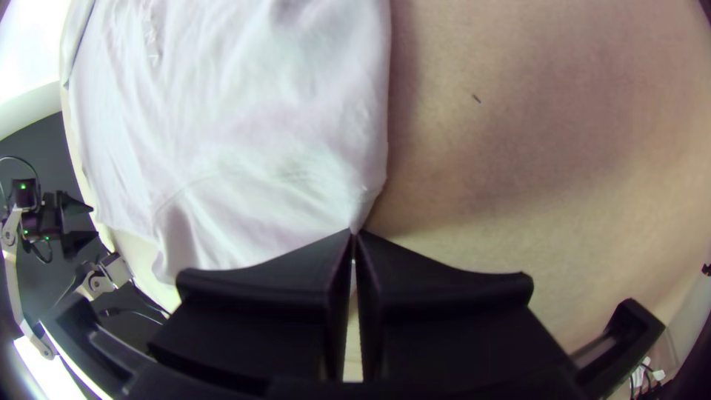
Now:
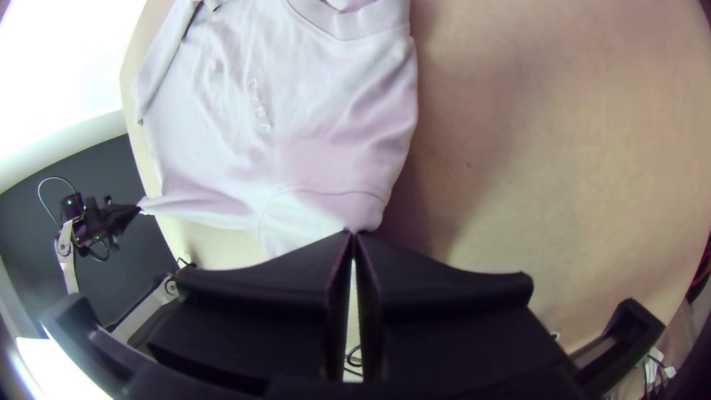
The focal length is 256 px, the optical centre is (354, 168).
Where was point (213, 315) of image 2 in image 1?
on the gripper
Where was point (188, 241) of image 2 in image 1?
[107, 226]
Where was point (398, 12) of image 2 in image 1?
out of view
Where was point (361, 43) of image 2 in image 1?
out of view
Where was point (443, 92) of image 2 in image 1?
out of view
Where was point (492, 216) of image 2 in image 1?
[507, 202]
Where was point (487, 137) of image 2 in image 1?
[511, 52]
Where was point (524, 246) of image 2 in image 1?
[548, 252]
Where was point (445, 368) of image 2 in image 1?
on the gripper
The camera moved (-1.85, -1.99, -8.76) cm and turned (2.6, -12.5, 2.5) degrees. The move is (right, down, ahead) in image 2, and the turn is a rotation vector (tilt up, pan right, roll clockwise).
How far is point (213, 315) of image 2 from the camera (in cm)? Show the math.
In image 1: it moves with the camera, so can't triangulate
Estimated depth ≈ 3.6 cm
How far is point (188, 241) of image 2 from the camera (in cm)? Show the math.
In image 1: (107, 226)
Lens distortion: too large to triangulate
Estimated depth ≈ 50.9 cm
